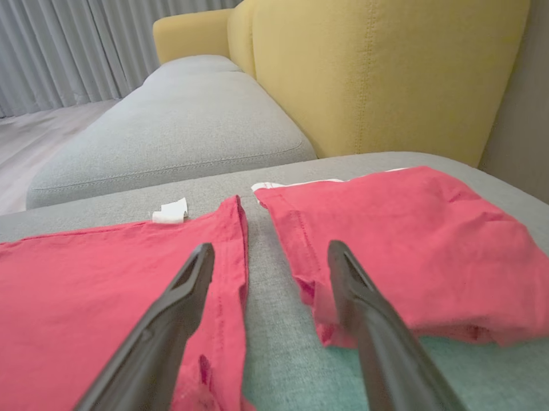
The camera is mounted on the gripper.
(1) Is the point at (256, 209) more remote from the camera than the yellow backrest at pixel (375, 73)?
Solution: no
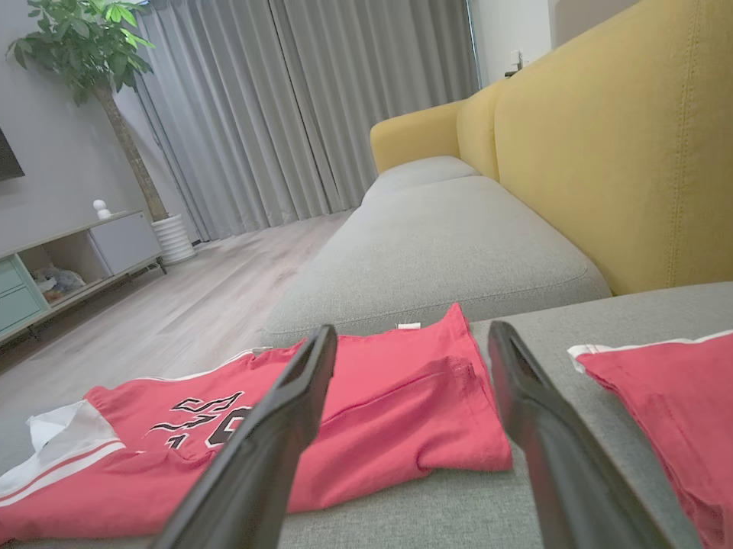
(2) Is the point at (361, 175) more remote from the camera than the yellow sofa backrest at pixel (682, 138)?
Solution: yes
